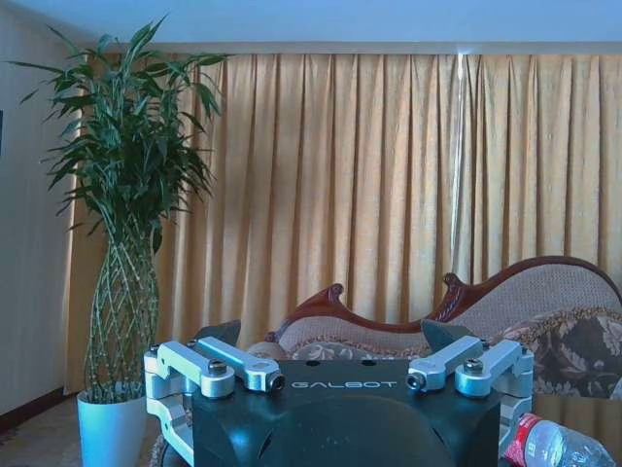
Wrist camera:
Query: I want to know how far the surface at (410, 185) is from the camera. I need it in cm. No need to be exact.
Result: Its depth is about 244 centimetres.
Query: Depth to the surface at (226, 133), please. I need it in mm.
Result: The depth is 2542 millimetres.
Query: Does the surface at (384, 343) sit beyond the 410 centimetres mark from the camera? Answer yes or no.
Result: No
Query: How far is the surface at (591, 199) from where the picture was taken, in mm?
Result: 2363 millimetres.
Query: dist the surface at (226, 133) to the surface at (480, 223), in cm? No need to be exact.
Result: Somewhere around 174 centimetres.
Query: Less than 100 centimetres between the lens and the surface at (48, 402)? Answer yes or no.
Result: No
